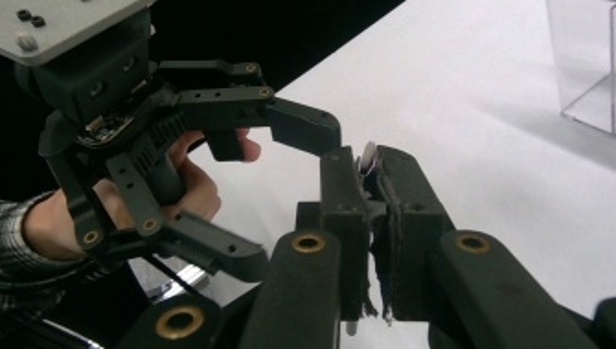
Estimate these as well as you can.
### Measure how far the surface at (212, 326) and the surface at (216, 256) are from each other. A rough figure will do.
It comes to 4 inches.

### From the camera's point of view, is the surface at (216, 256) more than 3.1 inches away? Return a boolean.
true

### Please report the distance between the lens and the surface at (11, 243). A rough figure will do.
It's about 10 inches away.

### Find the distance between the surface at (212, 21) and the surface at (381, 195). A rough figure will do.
Roughly 42 inches in a straight line.

